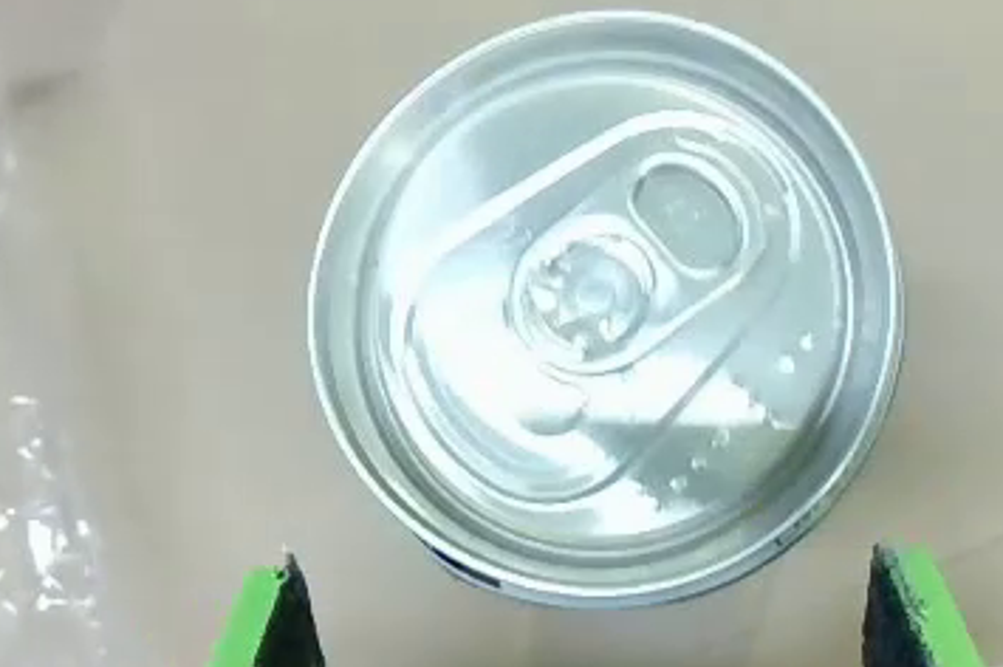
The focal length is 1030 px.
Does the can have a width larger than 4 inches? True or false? False.
